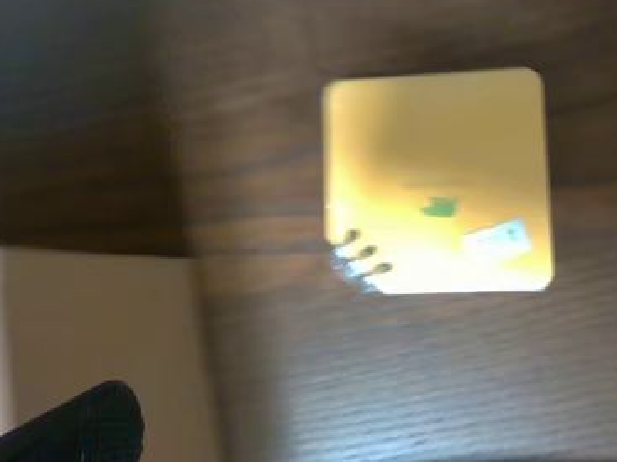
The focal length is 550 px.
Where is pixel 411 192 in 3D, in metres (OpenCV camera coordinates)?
(0.038, -0.014, 0.196)

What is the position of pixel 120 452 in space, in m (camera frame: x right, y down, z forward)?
(-0.031, 0.037, 0.098)

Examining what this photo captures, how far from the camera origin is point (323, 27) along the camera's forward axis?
0.225 m

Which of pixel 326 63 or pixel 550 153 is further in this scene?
pixel 326 63

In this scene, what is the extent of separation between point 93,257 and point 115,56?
0.111 metres

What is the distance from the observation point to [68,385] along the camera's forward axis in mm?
161

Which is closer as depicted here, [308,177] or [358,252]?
[358,252]

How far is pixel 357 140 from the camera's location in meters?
0.204

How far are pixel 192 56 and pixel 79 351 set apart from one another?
132 mm

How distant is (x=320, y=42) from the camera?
0.225 m

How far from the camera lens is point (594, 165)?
0.189m

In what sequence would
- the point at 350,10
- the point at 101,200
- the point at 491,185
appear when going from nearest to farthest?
the point at 491,185, the point at 350,10, the point at 101,200

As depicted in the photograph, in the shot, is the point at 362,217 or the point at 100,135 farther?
the point at 100,135

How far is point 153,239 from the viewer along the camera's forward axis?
0.787 ft

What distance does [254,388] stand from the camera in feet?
0.730

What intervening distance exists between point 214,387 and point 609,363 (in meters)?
0.152

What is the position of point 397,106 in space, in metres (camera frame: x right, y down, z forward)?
(0.033, -0.046, 0.201)

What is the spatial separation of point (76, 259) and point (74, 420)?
0.099m

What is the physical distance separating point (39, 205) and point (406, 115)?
166 millimetres

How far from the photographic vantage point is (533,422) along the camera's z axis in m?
0.190

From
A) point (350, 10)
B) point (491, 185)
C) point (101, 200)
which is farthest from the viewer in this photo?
point (101, 200)

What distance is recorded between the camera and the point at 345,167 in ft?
0.670

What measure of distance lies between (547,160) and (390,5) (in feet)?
0.290
